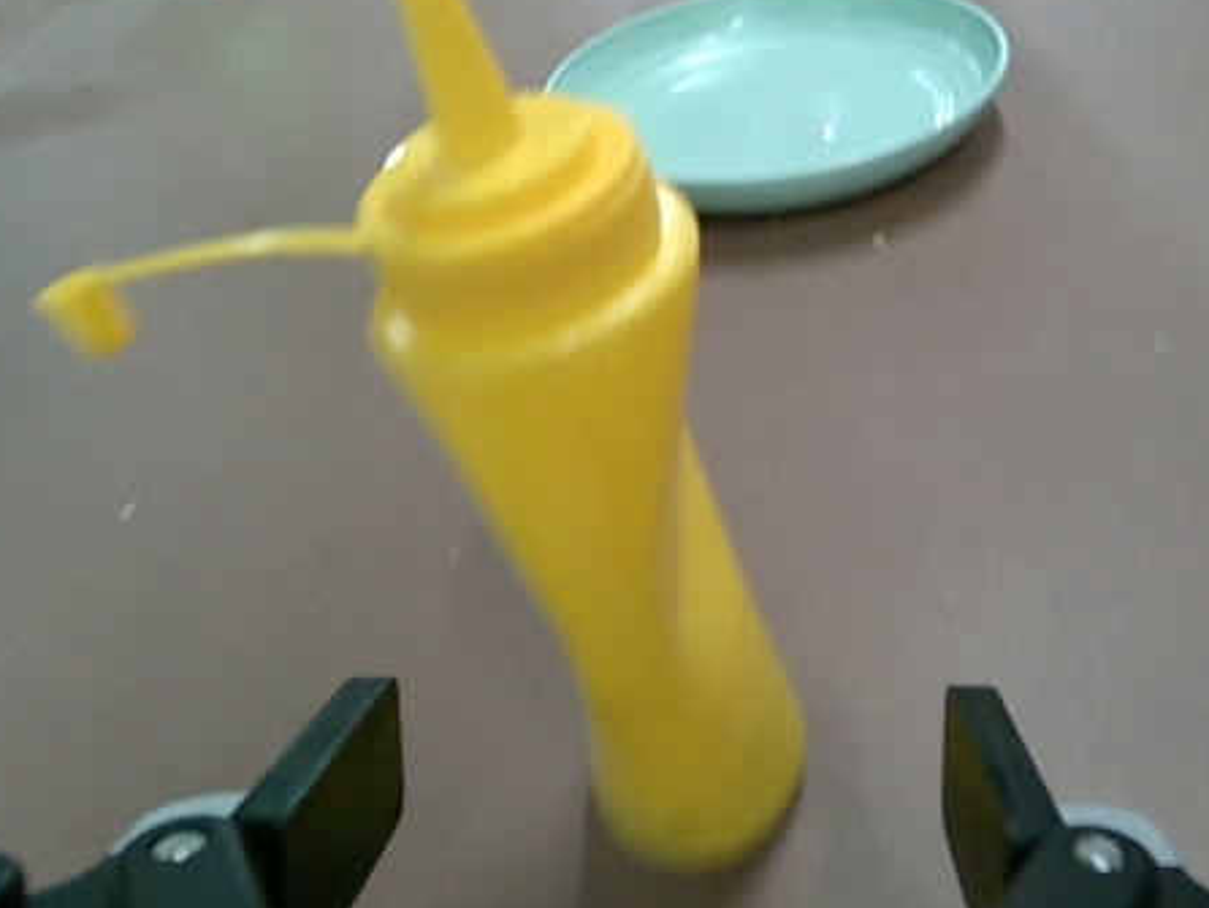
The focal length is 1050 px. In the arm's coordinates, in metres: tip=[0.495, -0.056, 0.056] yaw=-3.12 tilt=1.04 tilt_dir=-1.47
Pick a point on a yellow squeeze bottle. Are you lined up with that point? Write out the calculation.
Yellow squeeze bottle: at (535, 256)
Where the gripper would land if lowered straight down: (680, 716)
Offset right in the image ≈ -0.002 m
Offset up in the image ≈ 0.007 m
Image right, in the arm's axes = (cos(yaw), sin(yaw)) = (cos(-3.12), sin(-3.12)) = (-1.000, -0.022)
Image up, in the arm's axes = (-sin(yaw), cos(yaw)) = (0.022, -1.000)
Move = offset right × image right + offset up × image up = -0.002 × (-1.000, -0.022) + 0.007 × (0.022, -1.000) = (0.002, -0.007) m
Goal = tip + move = (0.495, -0.056) + (0.002, -0.007) = (0.497, -0.063) m
Distance to move = √(0.002² + (-0.007)²) = 0.007 m
Lined up (within 0.02 m)? 0.007 < 0.02, so yes
